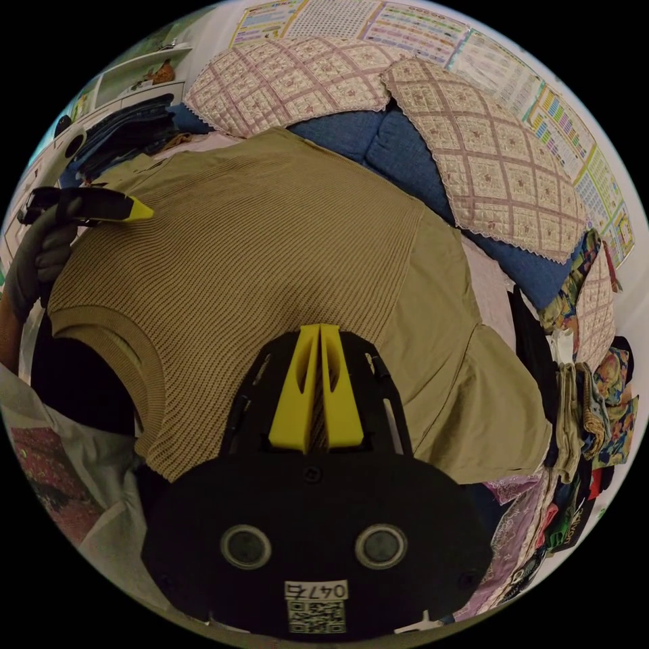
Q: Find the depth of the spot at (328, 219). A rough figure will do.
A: 311 millimetres
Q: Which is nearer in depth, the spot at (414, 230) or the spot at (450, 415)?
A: the spot at (450, 415)
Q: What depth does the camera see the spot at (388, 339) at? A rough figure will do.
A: 238 millimetres
